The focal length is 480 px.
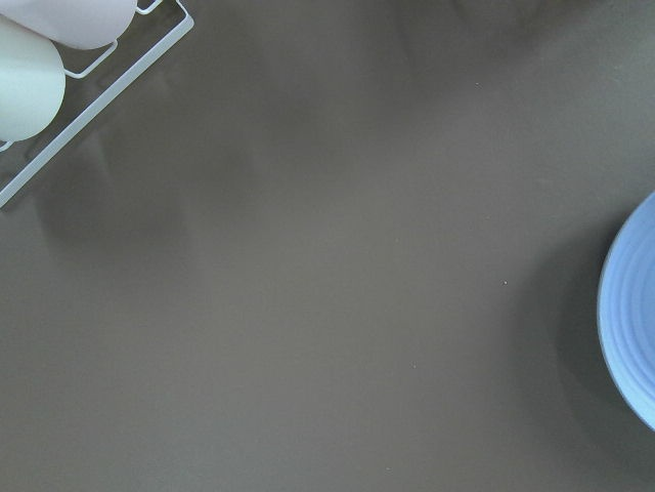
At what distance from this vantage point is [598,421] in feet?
1.211

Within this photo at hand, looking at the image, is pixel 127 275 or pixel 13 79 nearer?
pixel 13 79

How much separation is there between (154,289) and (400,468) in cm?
24.5

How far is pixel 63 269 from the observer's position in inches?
15.44

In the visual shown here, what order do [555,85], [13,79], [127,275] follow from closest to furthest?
1. [13,79]
2. [555,85]
3. [127,275]

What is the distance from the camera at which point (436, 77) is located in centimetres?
36.9

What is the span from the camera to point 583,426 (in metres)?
0.370

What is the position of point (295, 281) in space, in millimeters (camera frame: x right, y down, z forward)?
(-26, 26, 380)

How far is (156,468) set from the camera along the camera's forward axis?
0.391 metres

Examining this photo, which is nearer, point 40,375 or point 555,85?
point 555,85

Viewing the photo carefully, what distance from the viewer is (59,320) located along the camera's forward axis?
39.3 centimetres

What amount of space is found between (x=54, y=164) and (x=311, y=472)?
1.072 ft

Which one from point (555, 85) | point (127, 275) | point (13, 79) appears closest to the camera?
point (13, 79)

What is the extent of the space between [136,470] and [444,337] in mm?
275

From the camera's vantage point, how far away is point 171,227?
38.6 cm

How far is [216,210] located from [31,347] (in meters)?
0.194

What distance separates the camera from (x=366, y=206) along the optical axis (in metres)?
0.375

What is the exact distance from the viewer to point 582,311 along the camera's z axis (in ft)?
1.207

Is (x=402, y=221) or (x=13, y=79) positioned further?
(x=402, y=221)

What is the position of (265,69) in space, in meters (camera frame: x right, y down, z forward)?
(-0.049, -0.142, 0.377)

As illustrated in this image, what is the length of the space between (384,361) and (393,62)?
23.5cm

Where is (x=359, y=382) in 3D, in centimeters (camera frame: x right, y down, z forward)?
(2.5, 10.7, 37.9)

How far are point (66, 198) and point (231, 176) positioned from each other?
5.49 inches
